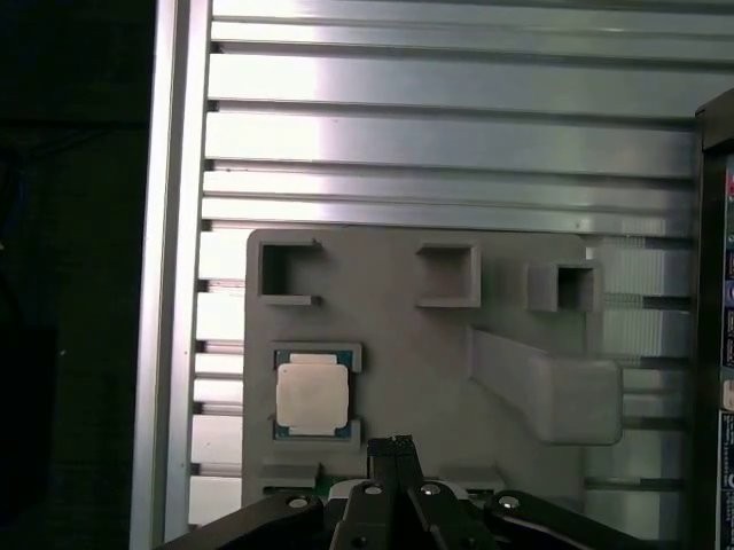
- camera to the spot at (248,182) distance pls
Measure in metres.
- 0.301 m
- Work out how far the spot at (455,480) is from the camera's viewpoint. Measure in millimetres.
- 272 mm
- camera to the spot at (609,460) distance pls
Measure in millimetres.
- 296 mm
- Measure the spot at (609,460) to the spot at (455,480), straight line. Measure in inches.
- 4.3 in
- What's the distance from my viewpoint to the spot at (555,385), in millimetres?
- 151 mm
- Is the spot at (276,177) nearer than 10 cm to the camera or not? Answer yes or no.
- No
